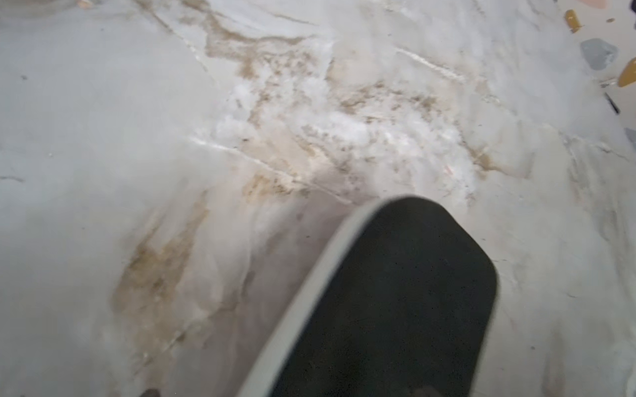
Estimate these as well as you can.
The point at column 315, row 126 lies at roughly 18.2 centimetres from the camera.
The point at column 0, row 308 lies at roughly 9.6 centimetres from the camera.
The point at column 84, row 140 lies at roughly 12.1 centimetres from the camera.
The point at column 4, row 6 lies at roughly 12.0 centimetres from the camera.
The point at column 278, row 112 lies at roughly 17.2 centimetres from the camera.
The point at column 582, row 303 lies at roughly 27.5 centimetres from the camera.
